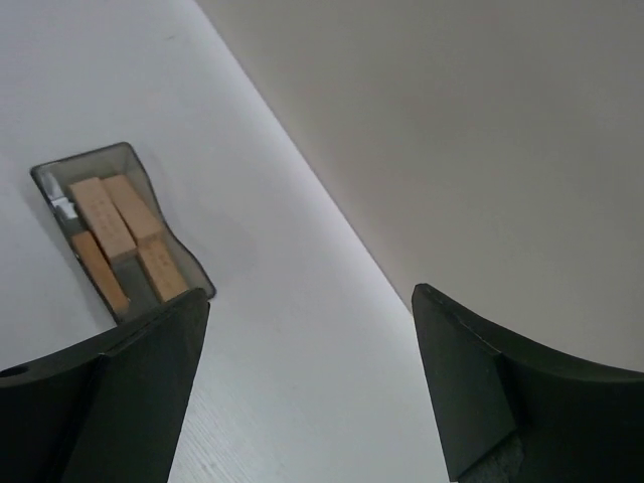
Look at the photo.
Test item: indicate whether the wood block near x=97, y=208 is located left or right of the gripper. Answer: left
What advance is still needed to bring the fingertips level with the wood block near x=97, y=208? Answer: 6.7 inches
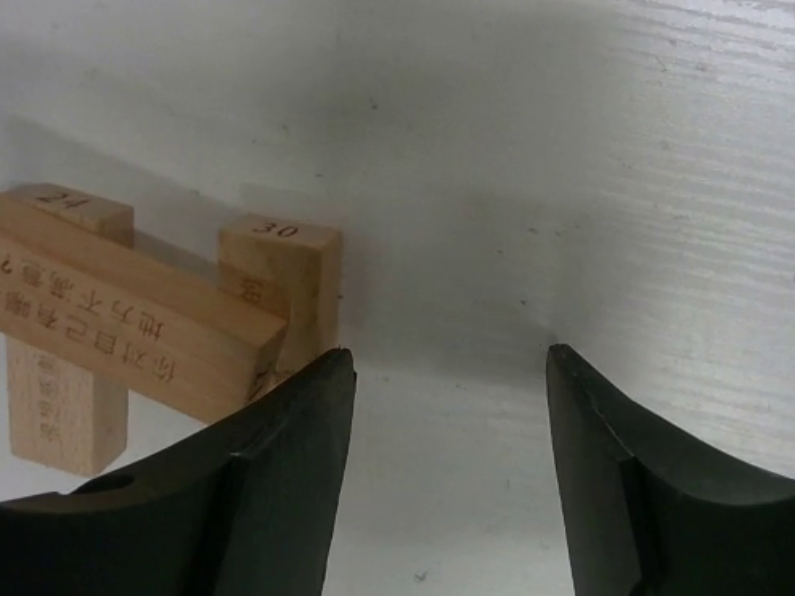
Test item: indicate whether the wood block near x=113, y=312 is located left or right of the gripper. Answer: left
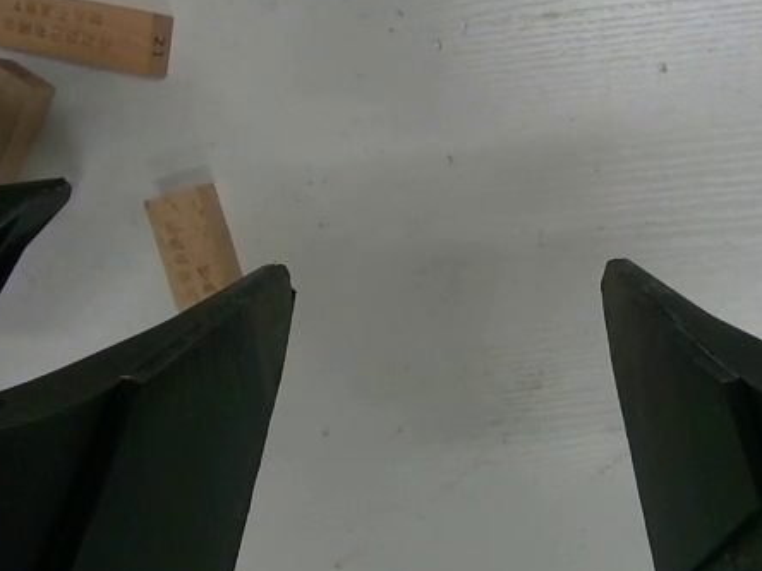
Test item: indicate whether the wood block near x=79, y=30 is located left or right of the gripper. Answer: left
